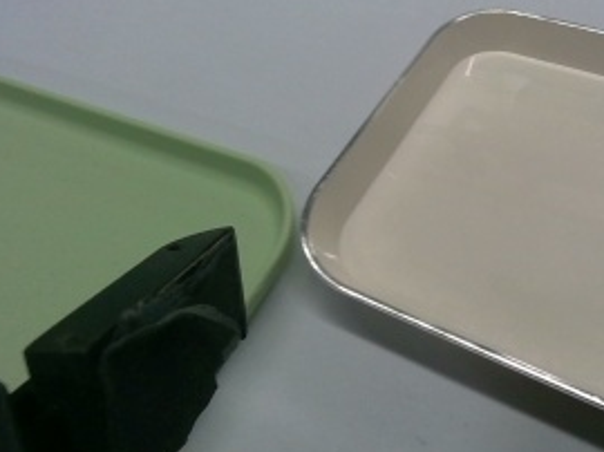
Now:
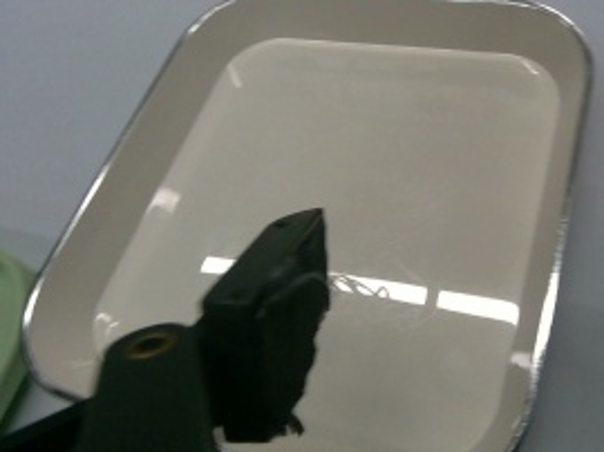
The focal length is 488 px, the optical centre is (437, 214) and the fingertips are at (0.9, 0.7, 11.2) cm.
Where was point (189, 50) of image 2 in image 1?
[439, 44]
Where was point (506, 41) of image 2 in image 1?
out of view
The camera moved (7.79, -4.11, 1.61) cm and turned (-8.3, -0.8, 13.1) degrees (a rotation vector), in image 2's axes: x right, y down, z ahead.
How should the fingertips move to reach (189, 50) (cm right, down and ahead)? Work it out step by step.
In image 1: (439, 44)
Lens distortion: small
With the camera's turn undone = (439, 44) rotated by (8.3, 0.8, -13.1) degrees = (397, -36)
Parallax in x = 397 − 189 = 208 px
Pixels from centre = 397 − 437 = -40 px
Depth = (focal length × move right − pixels from centre × move ahead) / parallax = (488 × 7.79 − (-40) × 1.61) / 208 = (3801.52 − (-64.4)) / 208 = 3865.92 / 208 = 18.6 cm
Right of the camera ≈ -9.6 cm
Down from the camera ≈ -6.3 cm
From the fingertips = (right, down, depth) − fingertips = (-9.6, -6.3, 18.6) − (0.9, 0.7, 11.2) = (-10.5, -7.0, 7.4) cm
Between the fingers? no
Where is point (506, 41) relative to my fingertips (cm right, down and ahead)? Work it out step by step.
In image 1: out of view, so can't triangulate
Depth by eye ≈ 16.8 cm
Right of the camera = (x − centre x) × depth / focal length = (506 − 437) × 16.8 / 488 = 2.4 cm
Down from the camera = (y − centre y) × depth / focal length = (41 − 214) × 16.8 / 488 = -6.0 cm
From the fingertips = (right, down, depth) − fingertips = (2.4, -6.0, 16.8) − (0.9, 0.7, 11.2) = (1.5, -6.7, 5.6) cm
Between the fingers? no
